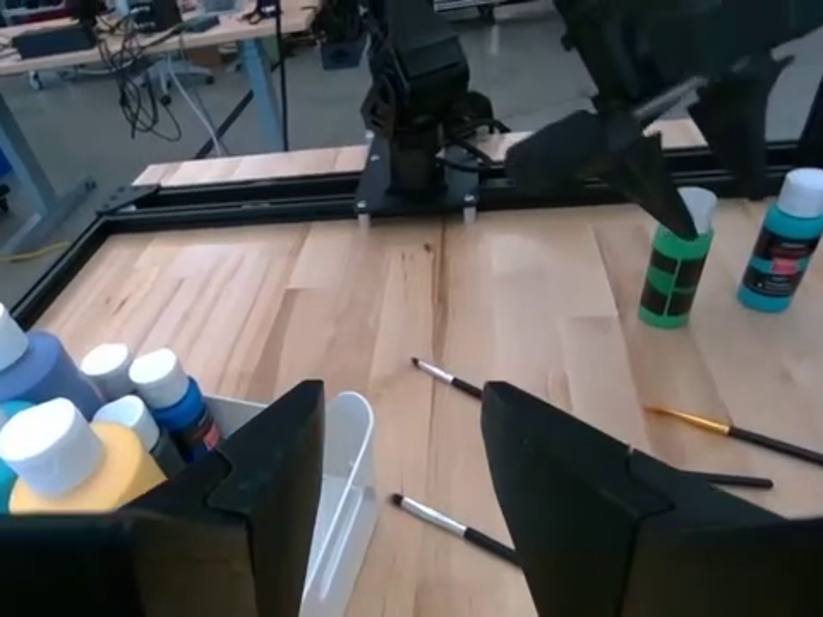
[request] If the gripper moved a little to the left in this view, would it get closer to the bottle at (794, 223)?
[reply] No.
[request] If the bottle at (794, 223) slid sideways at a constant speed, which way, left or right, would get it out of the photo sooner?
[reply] Right.
